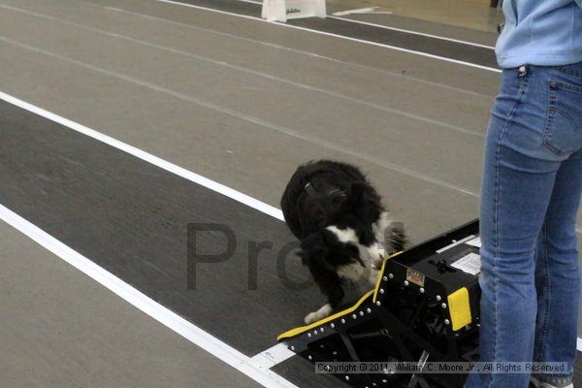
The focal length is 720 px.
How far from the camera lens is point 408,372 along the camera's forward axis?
8.15ft

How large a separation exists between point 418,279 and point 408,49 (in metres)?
6.22

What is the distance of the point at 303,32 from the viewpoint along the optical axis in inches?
351

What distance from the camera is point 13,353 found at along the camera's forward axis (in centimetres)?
279

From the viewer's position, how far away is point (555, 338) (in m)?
2.38

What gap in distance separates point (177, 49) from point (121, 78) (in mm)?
1258

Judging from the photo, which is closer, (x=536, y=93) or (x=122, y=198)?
(x=536, y=93)

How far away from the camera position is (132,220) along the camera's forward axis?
398 cm

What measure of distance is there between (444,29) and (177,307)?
7.26 m

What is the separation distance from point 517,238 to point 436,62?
592 centimetres

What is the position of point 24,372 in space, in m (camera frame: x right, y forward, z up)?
(-0.99, 2.68, -0.67)

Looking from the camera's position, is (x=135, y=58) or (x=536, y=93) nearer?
(x=536, y=93)

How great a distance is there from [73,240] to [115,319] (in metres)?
0.85

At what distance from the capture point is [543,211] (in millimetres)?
2027

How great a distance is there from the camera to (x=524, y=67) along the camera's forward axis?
1.87 metres

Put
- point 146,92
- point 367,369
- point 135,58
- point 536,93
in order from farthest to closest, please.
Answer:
point 135,58 > point 146,92 > point 367,369 > point 536,93

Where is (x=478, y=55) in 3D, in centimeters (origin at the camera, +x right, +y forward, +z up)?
(209, 802, 154)

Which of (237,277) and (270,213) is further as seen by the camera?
(270,213)

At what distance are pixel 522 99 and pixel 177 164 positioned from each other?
10.6 ft

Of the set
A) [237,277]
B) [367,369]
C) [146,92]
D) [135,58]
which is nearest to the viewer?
[367,369]

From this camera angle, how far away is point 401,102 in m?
6.27

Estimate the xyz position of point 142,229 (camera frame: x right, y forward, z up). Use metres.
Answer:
(-0.80, 3.88, -0.19)

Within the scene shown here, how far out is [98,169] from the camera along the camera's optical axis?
4.68 m
